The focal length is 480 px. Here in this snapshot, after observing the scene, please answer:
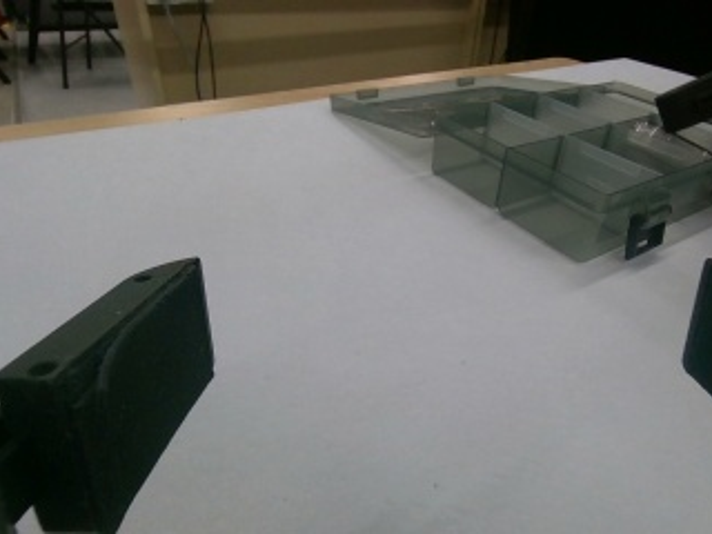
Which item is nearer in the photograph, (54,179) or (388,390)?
(388,390)

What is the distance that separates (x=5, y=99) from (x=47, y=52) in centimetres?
98.7

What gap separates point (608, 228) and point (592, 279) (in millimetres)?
26

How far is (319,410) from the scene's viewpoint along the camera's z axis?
164 millimetres

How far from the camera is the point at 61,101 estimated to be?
2496mm

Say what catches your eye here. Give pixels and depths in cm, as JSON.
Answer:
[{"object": "box", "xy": [546, 201], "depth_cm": 24.4}]

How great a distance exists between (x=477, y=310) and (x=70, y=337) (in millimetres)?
169

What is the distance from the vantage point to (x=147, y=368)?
7.2 centimetres

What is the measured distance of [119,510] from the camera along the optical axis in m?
0.06

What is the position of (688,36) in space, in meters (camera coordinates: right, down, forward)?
(0.792, -0.549, 1.076)

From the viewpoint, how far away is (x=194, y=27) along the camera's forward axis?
139.5cm

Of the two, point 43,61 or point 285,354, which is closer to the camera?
point 285,354

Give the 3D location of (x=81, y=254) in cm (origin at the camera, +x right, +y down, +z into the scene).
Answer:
(-12.8, -0.6, 23.6)

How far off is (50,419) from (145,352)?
0.02 m

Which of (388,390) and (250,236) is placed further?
(250,236)

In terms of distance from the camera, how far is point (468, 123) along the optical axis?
0.31 meters

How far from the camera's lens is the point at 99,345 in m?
0.06

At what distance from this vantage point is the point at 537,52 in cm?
144.6
